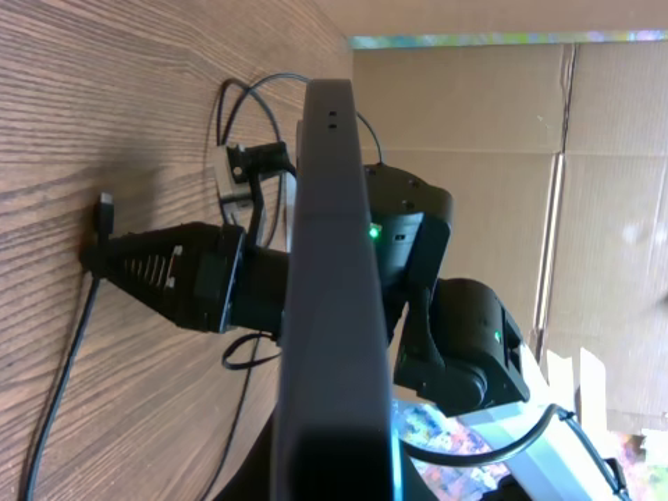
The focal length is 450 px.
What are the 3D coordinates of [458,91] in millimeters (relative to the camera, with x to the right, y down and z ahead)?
(266, -340, 962)

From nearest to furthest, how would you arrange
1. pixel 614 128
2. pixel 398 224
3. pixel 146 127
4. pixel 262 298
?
1. pixel 398 224
2. pixel 262 298
3. pixel 146 127
4. pixel 614 128

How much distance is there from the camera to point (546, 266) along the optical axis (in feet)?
3.159

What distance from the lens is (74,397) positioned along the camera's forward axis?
303 mm

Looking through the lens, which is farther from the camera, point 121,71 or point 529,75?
point 529,75

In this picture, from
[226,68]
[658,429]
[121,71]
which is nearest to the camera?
[121,71]

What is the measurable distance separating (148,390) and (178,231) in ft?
0.544

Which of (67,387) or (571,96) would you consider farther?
(571,96)

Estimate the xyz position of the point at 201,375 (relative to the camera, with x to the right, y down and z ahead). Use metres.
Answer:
(-0.134, 0.126, 0.457)

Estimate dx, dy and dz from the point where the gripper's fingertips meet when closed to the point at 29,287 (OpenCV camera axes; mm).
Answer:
(-179, -12, 171)

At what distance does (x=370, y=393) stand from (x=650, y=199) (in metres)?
1.043

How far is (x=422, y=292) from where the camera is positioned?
0.281 meters

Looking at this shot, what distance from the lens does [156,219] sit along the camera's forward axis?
37.6 centimetres

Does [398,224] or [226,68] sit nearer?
[398,224]

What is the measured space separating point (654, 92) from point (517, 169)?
28.2 centimetres

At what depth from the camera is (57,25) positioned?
273mm

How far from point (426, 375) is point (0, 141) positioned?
27.6 cm

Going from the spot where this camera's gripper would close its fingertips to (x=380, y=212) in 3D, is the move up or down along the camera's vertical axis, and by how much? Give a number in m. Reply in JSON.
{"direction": "up", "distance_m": 0.055}

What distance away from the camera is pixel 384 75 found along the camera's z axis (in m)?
1.000

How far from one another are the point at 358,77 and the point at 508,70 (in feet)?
1.047

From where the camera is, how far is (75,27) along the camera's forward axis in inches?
11.23

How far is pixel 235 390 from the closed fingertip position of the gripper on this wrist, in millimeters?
476

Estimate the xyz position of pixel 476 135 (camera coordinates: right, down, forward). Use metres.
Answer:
(0.306, -0.245, 0.964)

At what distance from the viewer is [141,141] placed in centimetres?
35.1

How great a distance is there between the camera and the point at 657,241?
896 mm

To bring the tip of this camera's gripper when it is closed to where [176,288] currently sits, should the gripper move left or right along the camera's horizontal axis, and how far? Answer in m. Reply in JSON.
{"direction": "left", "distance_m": 0.098}

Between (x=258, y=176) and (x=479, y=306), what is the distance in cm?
17.6
